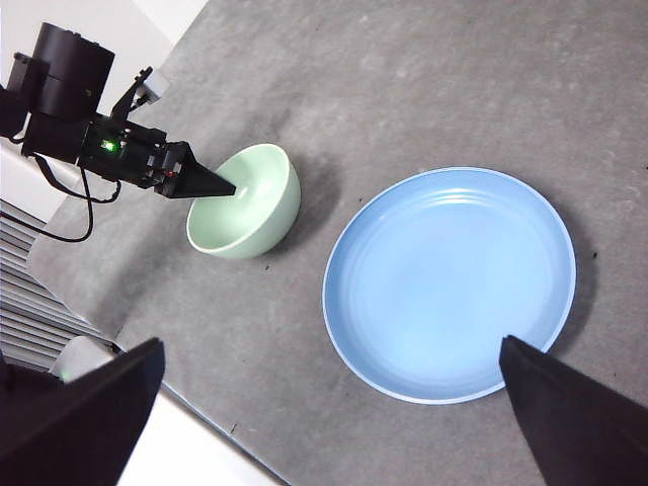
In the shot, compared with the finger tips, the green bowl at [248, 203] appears higher.
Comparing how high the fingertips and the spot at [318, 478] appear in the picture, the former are higher.
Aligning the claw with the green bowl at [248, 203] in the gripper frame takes 96 mm to the left and 76 mm down.
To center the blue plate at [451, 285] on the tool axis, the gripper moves 96 mm to the right and 94 mm down.
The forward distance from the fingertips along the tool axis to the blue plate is 227 mm.
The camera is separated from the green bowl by 525 mm.
